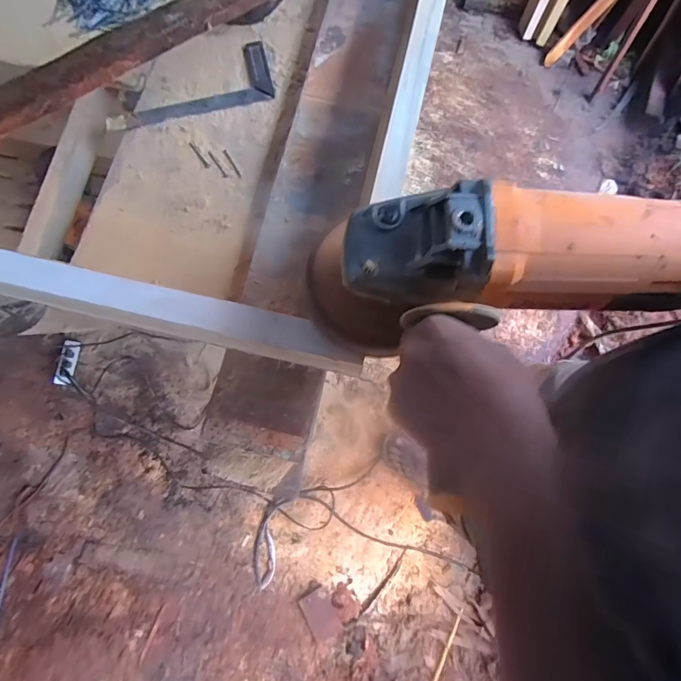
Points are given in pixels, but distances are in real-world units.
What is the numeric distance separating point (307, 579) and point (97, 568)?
630 mm

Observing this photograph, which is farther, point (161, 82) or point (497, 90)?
point (497, 90)

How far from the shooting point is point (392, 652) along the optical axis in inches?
44.87

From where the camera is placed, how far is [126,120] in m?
0.583

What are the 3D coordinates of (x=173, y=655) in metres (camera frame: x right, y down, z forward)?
(-0.464, 0.875, 1.108)

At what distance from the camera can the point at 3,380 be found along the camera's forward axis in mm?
1317

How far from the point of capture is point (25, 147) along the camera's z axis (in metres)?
0.952

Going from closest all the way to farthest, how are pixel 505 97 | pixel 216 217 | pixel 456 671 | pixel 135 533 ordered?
1. pixel 216 217
2. pixel 456 671
3. pixel 135 533
4. pixel 505 97

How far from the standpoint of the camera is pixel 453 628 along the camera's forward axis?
3.788 feet

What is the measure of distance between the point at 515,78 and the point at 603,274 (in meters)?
1.781

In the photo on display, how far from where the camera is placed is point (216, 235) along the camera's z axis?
0.549 m

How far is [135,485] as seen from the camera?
124.2 cm

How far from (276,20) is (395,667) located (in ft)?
5.039

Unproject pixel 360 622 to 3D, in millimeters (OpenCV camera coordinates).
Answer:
(58, 823, 1164)

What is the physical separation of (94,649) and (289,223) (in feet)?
4.448

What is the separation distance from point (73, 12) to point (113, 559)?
1.348 m

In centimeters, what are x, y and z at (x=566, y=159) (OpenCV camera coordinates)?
(86.6, -69.5, 153.2)

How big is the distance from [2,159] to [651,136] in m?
2.144

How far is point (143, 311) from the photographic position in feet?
1.286

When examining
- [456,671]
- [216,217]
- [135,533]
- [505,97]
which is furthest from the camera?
[505,97]

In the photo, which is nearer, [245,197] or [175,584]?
[245,197]

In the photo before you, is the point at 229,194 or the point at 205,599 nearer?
the point at 229,194

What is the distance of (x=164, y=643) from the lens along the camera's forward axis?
3.663 ft
